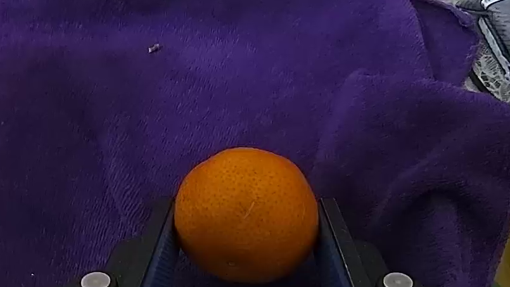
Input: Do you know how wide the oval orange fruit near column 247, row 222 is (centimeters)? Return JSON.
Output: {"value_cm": 3.9}
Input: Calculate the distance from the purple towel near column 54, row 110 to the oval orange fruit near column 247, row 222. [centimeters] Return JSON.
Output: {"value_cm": 13.0}
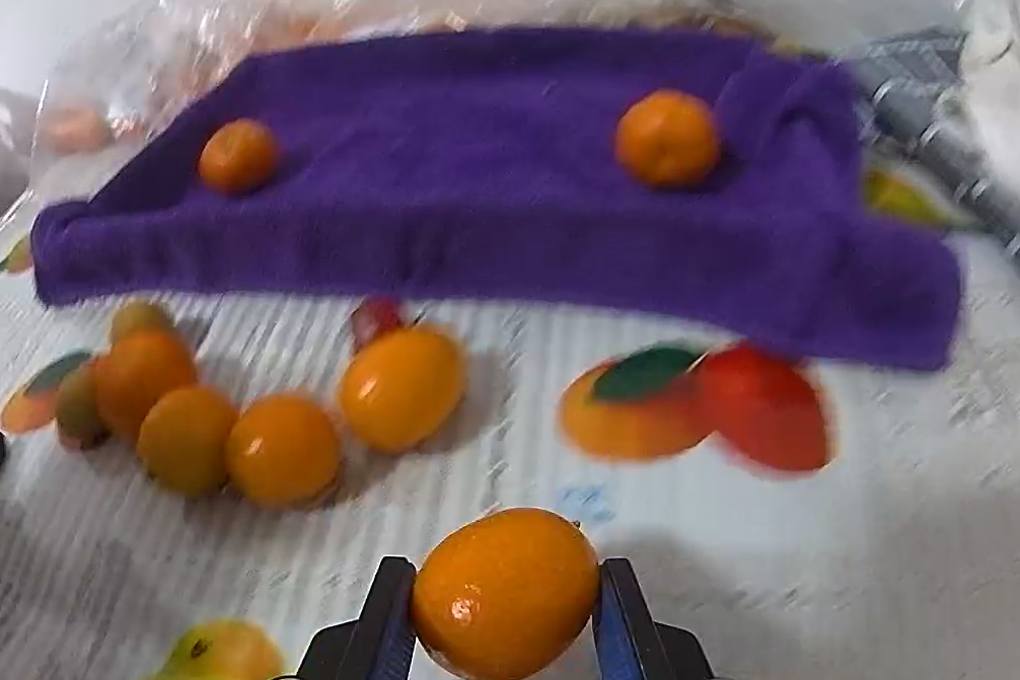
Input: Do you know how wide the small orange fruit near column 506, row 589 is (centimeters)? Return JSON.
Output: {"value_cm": 3.5}
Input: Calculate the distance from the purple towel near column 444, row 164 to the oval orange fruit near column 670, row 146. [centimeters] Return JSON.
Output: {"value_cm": 10.9}
